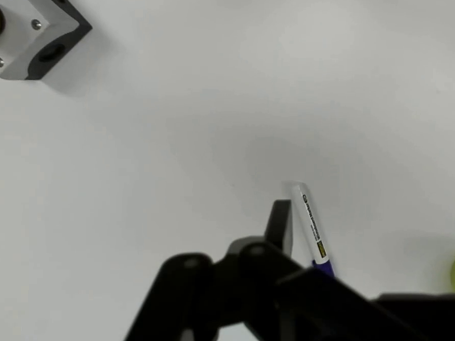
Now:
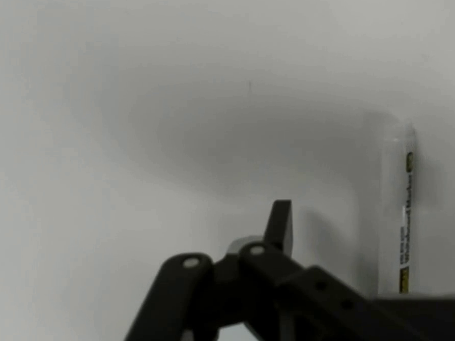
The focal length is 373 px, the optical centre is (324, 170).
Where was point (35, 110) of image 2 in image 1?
[151, 219]
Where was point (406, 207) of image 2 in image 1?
[311, 216]
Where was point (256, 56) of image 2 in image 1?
[233, 173]
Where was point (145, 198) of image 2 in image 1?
[204, 242]
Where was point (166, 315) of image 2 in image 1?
on the gripper
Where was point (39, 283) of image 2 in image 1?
hidden
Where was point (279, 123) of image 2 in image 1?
[250, 196]
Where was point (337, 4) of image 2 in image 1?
[258, 145]
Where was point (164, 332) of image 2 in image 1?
on the gripper
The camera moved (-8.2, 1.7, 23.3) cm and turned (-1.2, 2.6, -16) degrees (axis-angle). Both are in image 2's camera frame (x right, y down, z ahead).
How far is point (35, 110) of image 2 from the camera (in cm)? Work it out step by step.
In image 1: (151, 219)
Lens distortion: small
With the camera's turn undone = (151, 219) rotated by (1.2, -2.6, 16) degrees = (124, 159)
Parallax in x = 124 - 35 = 89 px
Pixels from centre = 124 - 324 = -200 px
Depth = (focal length * move right - pixels from centre * move ahead) / parallax = (373 * (-8.2) - (-200) * 23.3) / 89 = (-3058.6 - (-4660)) / 89 = 1601.4 / 89 = 18.0 cm
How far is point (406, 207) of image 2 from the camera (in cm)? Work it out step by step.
In image 1: (311, 216)
Lens distortion: small
With the camera's turn undone = (311, 216) rotated by (1.2, -2.6, 16) degrees = (283, 201)
Parallax in x = 283 - 406 = -123 px
Pixels from centre = 283 - 324 = -41 px
Depth = (focal length * move right - pixels from centre * move ahead) / parallax = (373 * (-8.2) - (-41) * 23.3) / (-123) = (-3058.6 - (-955.3)) / (-123) = -2103.3 / (-123) = 17.1 cm
